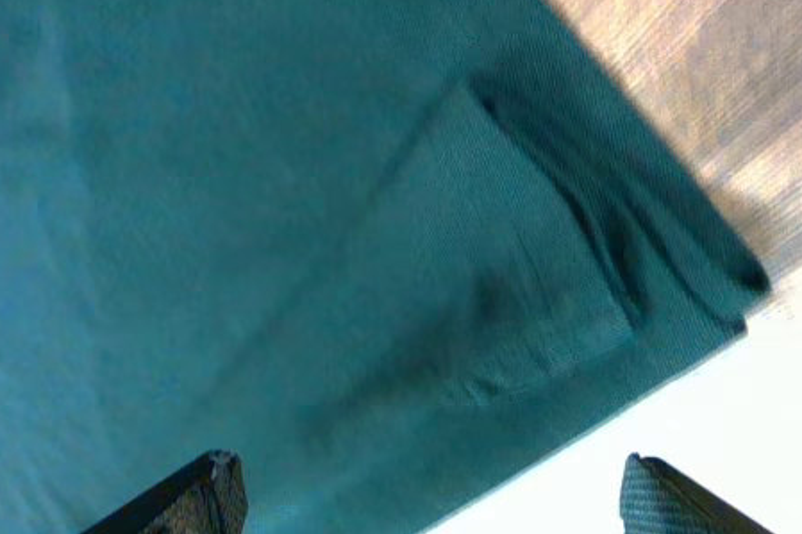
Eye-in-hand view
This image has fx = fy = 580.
The gripper tips — how far from the fabric at <324, 241> in metres? Roughly is fine. Leave out the unit.
Answer: 0.11
